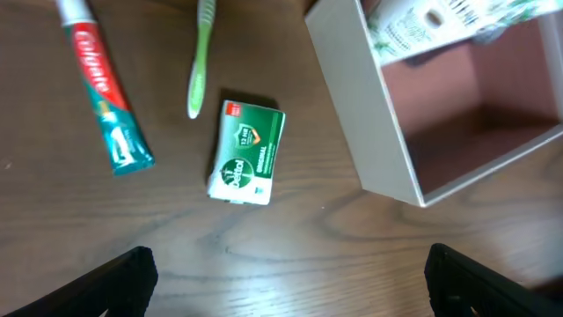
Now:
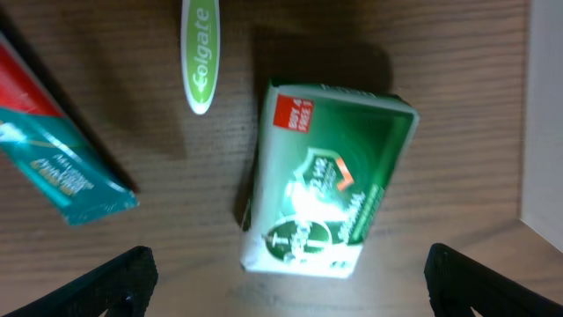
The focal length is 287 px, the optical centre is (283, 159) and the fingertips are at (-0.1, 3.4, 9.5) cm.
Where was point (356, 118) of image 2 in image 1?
[258, 112]
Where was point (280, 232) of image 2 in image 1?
[228, 167]
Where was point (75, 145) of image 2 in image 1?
[133, 127]
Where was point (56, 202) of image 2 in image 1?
[113, 159]
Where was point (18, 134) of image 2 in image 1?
[113, 118]
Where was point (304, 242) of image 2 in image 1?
[240, 173]
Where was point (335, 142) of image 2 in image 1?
[251, 121]
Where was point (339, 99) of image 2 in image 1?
[251, 105]
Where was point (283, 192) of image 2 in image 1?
[229, 145]
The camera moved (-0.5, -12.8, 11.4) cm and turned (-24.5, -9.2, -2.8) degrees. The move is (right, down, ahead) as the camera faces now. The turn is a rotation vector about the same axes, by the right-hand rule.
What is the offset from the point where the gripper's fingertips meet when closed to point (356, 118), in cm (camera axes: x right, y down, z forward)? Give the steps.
Match in image 1: (258, 112)
Lens distortion: small
Without the rotation = (258, 112) rotated by (24.5, 9.2, 2.8) degrees = (311, -34)
Disparity in y = -34 - 118 = -152 px
Pixels from centre = -34 - 159 = -193 px
Depth = (focal length * move down - pixels from centre * move ahead) / disparity = (287 * (-12.8) - (-193) * 11.4) / (-152) = (-3673.6 - (-2200.2)) / (-152) = -1473.4 / (-152) = 9.7 cm
Right of the camera = (x - centre x) * depth / focal length = (356 - 283) * 9.7 / 287 = 2.5 cm
Down from the camera = (y - centre y) * depth / focal length = (118 - 159) * 9.7 / 287 = -1.4 cm
From the fingertips = (right, down, depth) - fingertips = (2.5, -1.4, 9.7) - (-0.1, 3.4, 9.5) = (2.6, -4.8, 0.2) cm
Between the fingers? no
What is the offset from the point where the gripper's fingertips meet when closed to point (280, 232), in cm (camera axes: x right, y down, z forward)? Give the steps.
Match in image 1: (228, 167)
Lens distortion: small
Without the rotation = (228, 167) rotated by (24.5, 9.2, 2.8) degrees = (276, 37)
Disparity in y = 37 - 232 = -195 px
Pixels from centre = 37 - 159 = -122 px
Depth = (focal length * move down - pixels from centre * move ahead) / disparity = (287 * (-12.8) - (-122) * 11.4) / (-195) = (-3673.6 - (-1390.8)) / (-195) = -2282.8 / (-195) = 11.7 cm
Right of the camera = (x - centre x) * depth / focal length = (280 - 283) * 11.7 / 287 = -0.1 cm
Down from the camera = (y - centre y) * depth / focal length = (232 - 159) * 11.7 / 287 = 3.0 cm
From the fingertips = (right, down, depth) - fingertips = (-0.1, 3.0, 11.7) - (-0.1, 3.4, 9.5) = (0.0, -0.4, 2.2) cm
Between the fingers? no
